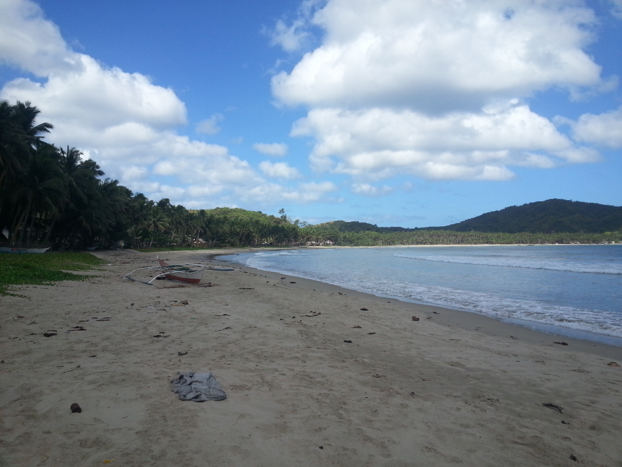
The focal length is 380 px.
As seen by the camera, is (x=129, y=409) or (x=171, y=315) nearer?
(x=129, y=409)

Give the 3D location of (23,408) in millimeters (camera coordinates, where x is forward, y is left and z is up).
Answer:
(3703, 2826, -1726)

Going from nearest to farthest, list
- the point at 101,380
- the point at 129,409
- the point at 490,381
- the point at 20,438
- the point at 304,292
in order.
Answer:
the point at 20,438 → the point at 129,409 → the point at 101,380 → the point at 490,381 → the point at 304,292

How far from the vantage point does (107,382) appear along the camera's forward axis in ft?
14.6

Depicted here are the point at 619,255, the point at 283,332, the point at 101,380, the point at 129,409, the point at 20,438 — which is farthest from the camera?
the point at 619,255

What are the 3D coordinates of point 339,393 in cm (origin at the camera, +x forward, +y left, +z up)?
(459, -35, -195)

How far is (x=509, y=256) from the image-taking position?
59.9 m

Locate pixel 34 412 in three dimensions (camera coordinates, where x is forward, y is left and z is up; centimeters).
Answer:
(365, 268, -174)

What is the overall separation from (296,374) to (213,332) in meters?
2.70

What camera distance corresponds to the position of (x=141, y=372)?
485cm

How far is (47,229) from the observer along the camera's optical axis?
139 ft

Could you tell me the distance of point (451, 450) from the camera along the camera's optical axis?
3.44 metres

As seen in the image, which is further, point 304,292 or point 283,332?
point 304,292

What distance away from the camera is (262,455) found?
3.16m

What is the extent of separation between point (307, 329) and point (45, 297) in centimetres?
712

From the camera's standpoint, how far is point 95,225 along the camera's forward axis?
40.6 meters

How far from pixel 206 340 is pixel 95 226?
1582 inches

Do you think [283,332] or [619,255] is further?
[619,255]

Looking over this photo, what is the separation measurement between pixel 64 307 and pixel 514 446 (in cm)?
928

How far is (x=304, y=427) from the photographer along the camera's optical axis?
3.69 metres

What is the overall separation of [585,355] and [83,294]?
41.0 feet

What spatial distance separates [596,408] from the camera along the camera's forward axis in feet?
15.0

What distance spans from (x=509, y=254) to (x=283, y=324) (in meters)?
70.1
